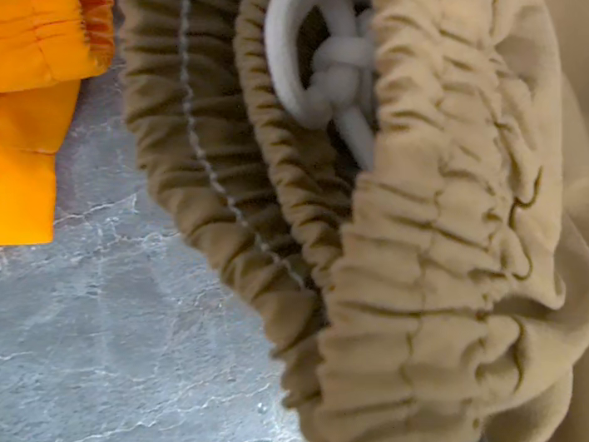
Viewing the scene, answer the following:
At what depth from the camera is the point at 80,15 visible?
169mm

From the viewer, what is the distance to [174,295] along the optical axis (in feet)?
0.715

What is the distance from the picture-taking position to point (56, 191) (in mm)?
212

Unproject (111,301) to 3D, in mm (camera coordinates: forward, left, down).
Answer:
(217, 60, 24)

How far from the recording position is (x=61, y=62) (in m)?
0.172

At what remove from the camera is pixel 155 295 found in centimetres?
21.7

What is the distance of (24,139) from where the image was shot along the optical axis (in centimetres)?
19.1

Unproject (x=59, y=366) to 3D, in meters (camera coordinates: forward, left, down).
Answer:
(0.218, 0.075, 0.044)

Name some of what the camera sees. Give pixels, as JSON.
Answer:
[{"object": "gathered waistband", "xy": [433, 207]}]

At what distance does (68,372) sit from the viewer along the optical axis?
8.59 inches

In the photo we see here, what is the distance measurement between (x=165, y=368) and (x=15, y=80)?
0.334ft

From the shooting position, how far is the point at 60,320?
0.709 ft
